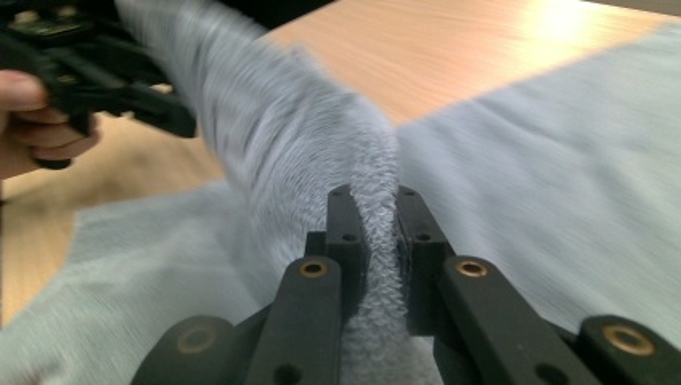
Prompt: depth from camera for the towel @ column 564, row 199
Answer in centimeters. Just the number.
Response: 21.7

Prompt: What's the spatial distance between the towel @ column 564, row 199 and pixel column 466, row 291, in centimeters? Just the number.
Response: 19.4

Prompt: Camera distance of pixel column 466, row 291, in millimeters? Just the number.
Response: 64

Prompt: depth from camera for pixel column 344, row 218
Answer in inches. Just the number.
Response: 3.6

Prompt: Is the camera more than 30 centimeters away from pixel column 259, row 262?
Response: no

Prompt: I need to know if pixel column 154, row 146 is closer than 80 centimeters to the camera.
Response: yes

